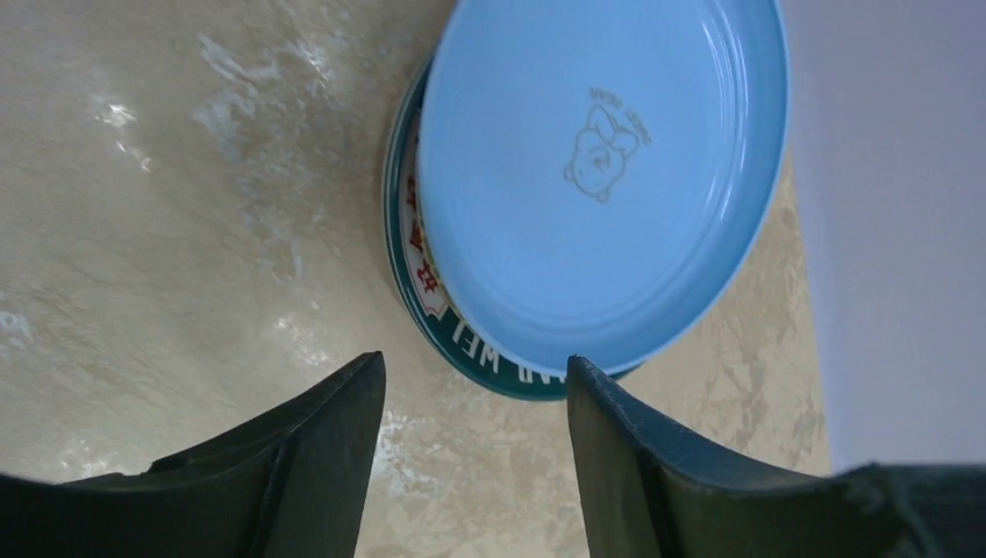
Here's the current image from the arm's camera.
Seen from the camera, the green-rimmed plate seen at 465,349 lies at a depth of 22 centimeters.
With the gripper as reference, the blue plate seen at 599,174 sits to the right.
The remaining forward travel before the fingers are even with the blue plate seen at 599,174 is 11 centimeters.
